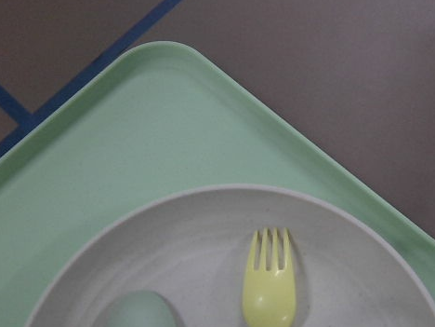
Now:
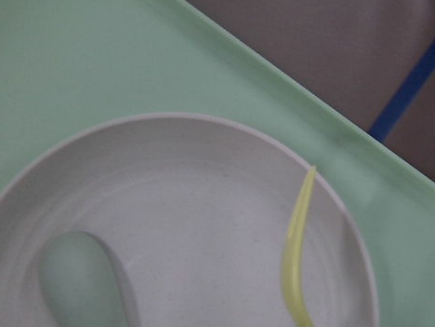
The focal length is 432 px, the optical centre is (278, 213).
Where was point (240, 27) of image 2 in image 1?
[327, 142]
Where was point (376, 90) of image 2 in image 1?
out of view
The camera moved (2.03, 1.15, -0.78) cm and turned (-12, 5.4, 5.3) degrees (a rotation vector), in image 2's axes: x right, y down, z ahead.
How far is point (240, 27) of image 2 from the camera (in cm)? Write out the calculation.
In image 1: (327, 142)
Lens distortion: small
With the camera's turn undone = (327, 142) rotated by (12, -5.4, -5.3) degrees = (276, 42)
Parallax in x = 276 − 240 = 36 px
Pixels from centre = 276 − 278 = -2 px
Depth = (focal length × move right − pixels from centre × move ahead) / parallax = (432 × 2.03 − (-2) × (-0.78)) / 36 = (876.96 − 1.56) / 36 = 875.4 / 36 = 24.3 cm
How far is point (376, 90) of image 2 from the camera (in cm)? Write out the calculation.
In image 1: out of view, so can't triangulate
Depth ≈ 24.0 cm
